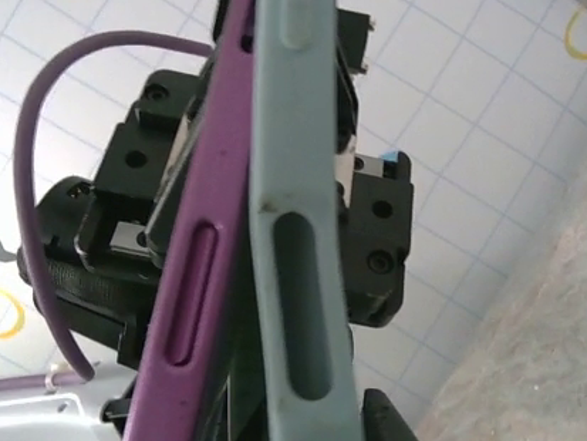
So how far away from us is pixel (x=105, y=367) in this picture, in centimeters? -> Estimated at 31.7 centimeters.
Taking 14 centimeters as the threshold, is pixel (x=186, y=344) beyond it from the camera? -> no
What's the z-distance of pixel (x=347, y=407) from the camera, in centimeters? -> Close to 6.3 centimeters.
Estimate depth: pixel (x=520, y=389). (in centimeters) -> I'd estimate 52.7 centimeters.
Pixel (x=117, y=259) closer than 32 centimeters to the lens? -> yes
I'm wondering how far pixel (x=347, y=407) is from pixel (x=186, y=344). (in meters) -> About 0.027 meters.
